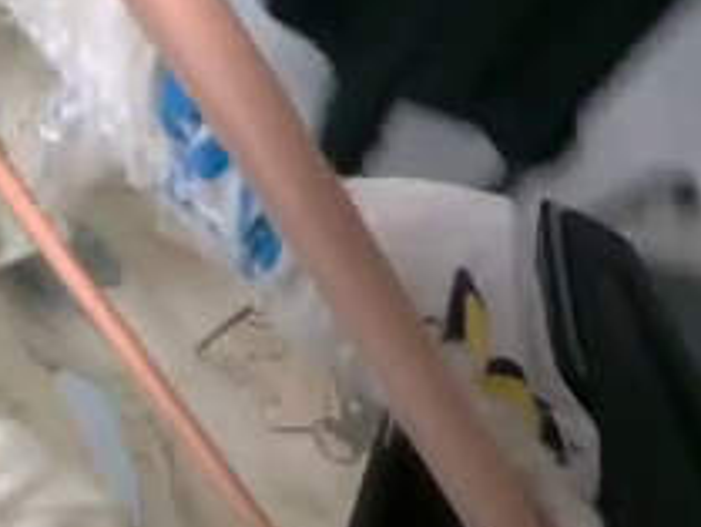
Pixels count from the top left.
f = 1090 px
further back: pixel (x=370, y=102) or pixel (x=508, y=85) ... pixel (x=370, y=102)
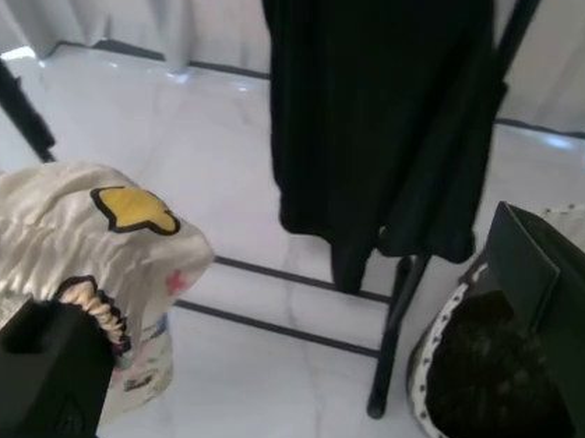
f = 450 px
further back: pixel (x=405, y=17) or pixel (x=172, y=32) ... pixel (x=172, y=32)
